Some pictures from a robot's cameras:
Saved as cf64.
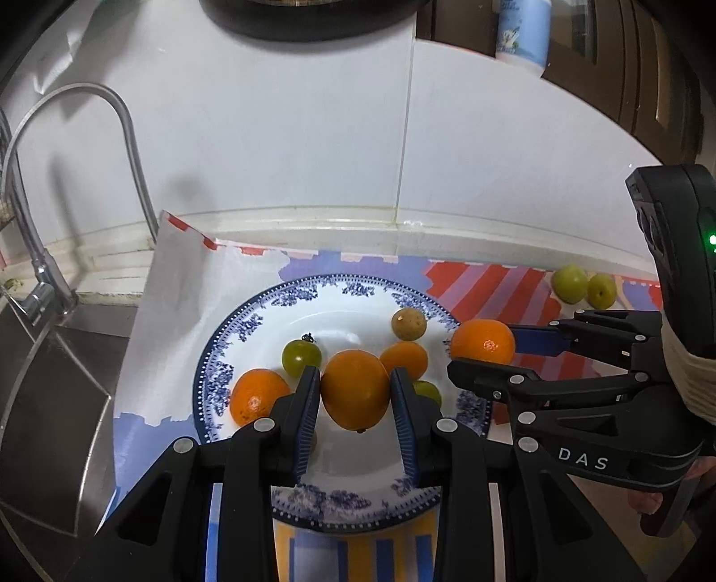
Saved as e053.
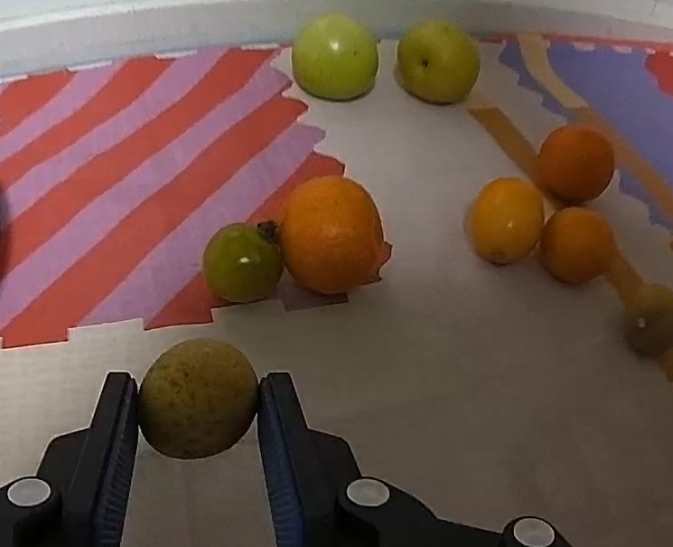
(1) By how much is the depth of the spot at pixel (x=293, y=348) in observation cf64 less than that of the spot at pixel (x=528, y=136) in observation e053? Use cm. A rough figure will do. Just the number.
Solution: 13
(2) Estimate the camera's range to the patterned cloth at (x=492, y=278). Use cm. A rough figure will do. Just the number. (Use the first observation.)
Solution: 29
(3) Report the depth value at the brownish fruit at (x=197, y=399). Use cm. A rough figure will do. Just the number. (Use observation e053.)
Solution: 11
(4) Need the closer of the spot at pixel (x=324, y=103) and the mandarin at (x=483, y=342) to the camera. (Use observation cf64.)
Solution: mandarin at (x=483, y=342)
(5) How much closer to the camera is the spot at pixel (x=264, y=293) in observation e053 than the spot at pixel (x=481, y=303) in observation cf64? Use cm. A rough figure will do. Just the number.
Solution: 7
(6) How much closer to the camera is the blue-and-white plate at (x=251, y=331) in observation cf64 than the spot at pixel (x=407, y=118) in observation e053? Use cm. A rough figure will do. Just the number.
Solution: 9
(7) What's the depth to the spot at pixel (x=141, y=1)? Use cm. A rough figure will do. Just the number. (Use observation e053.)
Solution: 28
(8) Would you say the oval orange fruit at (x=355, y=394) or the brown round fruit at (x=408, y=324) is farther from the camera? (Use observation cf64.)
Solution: brown round fruit
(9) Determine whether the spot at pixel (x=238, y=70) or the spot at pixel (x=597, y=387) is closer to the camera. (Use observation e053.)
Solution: spot at pixel (x=597, y=387)
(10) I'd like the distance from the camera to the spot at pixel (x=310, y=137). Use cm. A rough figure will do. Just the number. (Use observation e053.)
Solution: 27
